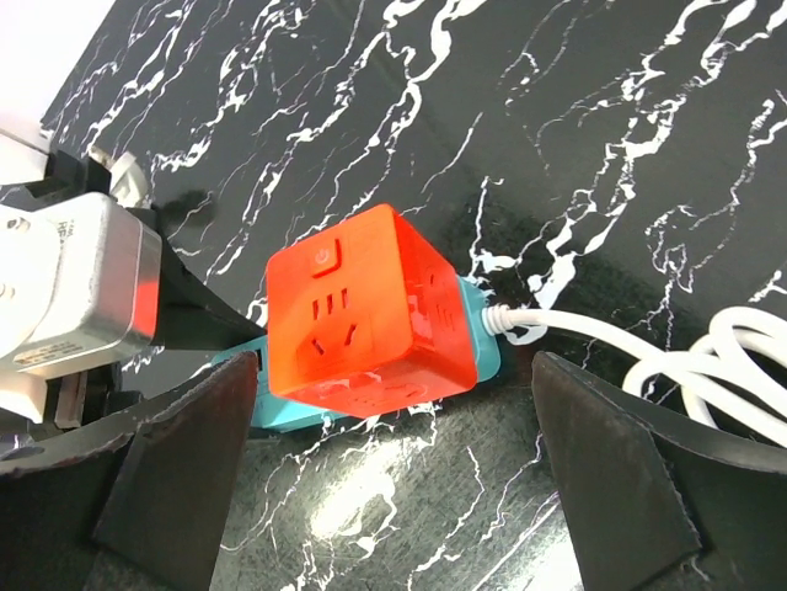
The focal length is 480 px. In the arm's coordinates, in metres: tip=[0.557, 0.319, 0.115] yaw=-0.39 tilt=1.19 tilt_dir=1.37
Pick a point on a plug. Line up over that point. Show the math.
Plug: pixel (369, 315)
Going straight down, the gripper lands at: (400, 365)
Gap right in the image ≈ -0.009 m
Gap up in the image ≈ 0.018 m
Image right, in the arm's axes = (cos(yaw), sin(yaw)) = (cos(-0.39), sin(-0.39)) = (0.925, -0.380)
Image up, in the arm's axes = (-sin(yaw), cos(yaw)) = (0.380, 0.925)
Move = gap right × image right + gap up × image up = -0.009 × (0.925, -0.380) + 0.018 × (0.380, 0.925) = (-0.001, 0.020) m
Goal = tip + move = (0.557, 0.319) + (-0.001, 0.020) = (0.556, 0.339) m
Length of the move = √((-0.001)² + 0.020²) = 0.02002 m
Lined up before moving (within 0.02 m)? 0.02002 ≥ 0.02, so no
